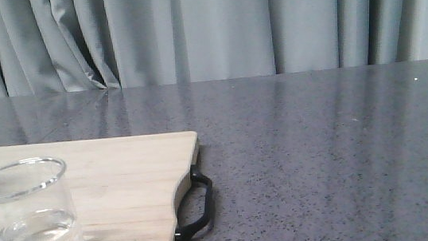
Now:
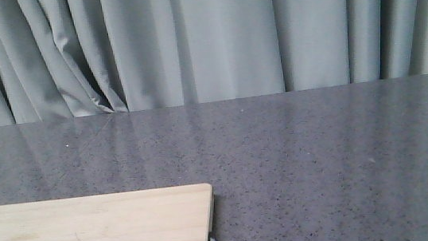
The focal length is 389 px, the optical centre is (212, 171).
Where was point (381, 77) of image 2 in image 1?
[369, 63]
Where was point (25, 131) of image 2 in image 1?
[17, 101]
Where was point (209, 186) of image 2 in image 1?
[195, 133]
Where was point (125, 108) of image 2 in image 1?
[118, 85]
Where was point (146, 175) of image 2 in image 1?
[134, 131]
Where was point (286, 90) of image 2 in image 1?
[277, 73]
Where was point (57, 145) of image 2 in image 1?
[48, 111]
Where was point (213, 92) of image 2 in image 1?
[205, 73]
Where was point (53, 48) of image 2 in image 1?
[50, 19]
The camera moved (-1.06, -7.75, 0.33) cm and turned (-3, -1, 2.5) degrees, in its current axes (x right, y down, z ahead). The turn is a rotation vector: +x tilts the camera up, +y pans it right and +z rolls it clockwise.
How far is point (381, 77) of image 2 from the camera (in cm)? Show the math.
In image 1: (369, 63)
Lens distortion: small
Corrected for the turn = (369, 63) rotated by (3, 1, -2.5) degrees = (374, 33)
Parallax in y = 33 - 77 = -44 px
Pixels from centre = 33 - 171 = -138 px
Depth = (focal length * move down - pixels from centre * move ahead) / parallax = (389 * (-7.75) - (-138) * 0.33) / (-44) = (-3014.75 - (-45.54)) / (-44) = -2969.21 / (-44) = 67.5 cm
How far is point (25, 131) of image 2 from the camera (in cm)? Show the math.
In image 1: (17, 101)
Lens distortion: small
Corrected for the turn = (17, 101) rotated by (3, 1, -2.5) degrees = (20, 89)
Parallax in y = 89 - 131 = -42 px
Pixels from centre = 89 - 171 = -82 px
Depth = (focal length * move down - pixels from centre * move ahead) / parallax = (389 * (-7.75) - (-82) * 0.33) / (-42) = (-3014.75 - (-27.06)) / (-42) = -2987.69 / (-42) = 71.1 cm
